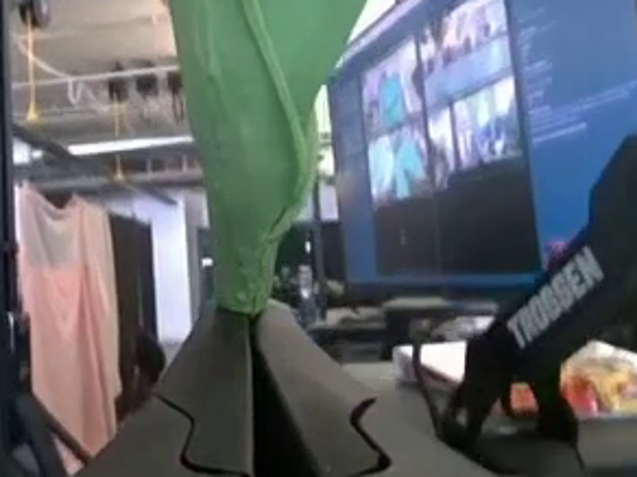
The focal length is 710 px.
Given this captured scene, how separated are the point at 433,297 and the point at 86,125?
425.5 centimetres

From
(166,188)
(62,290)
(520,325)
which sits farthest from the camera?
(166,188)

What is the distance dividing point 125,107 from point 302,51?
4.95 m

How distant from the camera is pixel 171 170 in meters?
4.87

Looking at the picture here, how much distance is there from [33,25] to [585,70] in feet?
13.90

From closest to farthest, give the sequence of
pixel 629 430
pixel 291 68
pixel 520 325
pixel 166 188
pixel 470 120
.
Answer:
1. pixel 291 68
2. pixel 520 325
3. pixel 629 430
4. pixel 470 120
5. pixel 166 188

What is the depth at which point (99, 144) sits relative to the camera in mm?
4701

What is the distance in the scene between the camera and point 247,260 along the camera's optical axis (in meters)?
0.10

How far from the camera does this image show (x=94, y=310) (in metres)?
3.90

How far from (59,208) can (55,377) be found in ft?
3.37

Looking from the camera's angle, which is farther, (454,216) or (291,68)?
(454,216)

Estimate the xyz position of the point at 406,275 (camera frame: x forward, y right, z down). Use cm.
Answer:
(103.2, 11.8, 5.1)

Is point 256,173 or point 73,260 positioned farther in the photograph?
point 73,260

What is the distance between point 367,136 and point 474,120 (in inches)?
10.81

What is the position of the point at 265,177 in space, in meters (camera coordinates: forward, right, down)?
(0.102, -0.008, -0.009)

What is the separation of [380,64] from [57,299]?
2.98 metres

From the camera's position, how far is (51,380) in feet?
10.95

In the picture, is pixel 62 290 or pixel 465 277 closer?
pixel 465 277

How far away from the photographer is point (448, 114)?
0.89 meters

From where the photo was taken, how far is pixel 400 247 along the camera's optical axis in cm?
104.2

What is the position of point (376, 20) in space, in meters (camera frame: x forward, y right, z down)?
(1.038, 0.079, -0.315)

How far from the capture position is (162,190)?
4.86 meters

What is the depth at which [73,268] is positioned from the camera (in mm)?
3791
